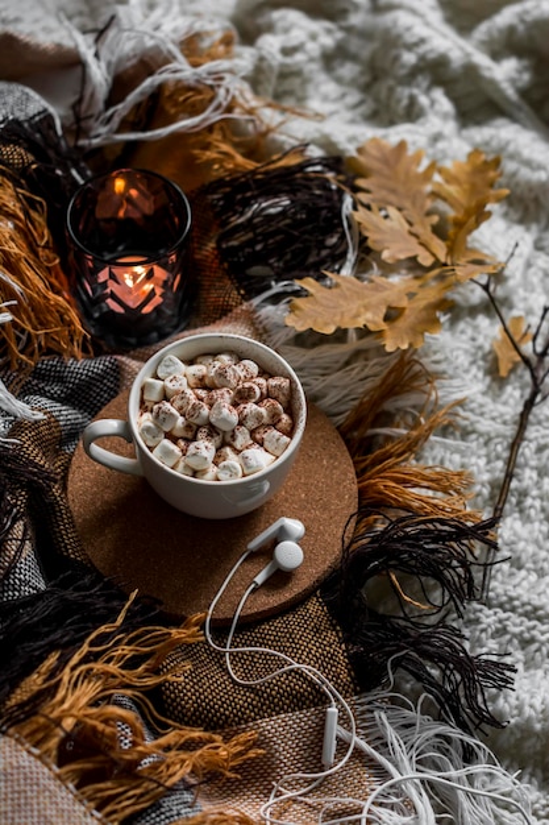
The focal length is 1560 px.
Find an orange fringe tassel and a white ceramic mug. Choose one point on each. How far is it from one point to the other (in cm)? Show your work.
Orange fringe tassel: at (403, 448), depth ≈ 104.7 cm
White ceramic mug: at (188, 485), depth ≈ 94.1 cm
Offset in the image plane ≈ 14.0 cm
Depth offset = 104.7 - 94.1 = 10.6 cm
Total distance = sqrt(offset in the image plane^2 + depth offset^2) = sqrt(14.0^2 + 10.6^2) = 17.6 cm
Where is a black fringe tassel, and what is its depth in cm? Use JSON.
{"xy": [418, 612], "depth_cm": 100.5}
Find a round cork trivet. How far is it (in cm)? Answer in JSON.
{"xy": [213, 543], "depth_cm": 98.2}
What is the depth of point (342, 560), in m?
0.98
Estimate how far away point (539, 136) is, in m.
1.22
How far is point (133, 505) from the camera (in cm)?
99.4
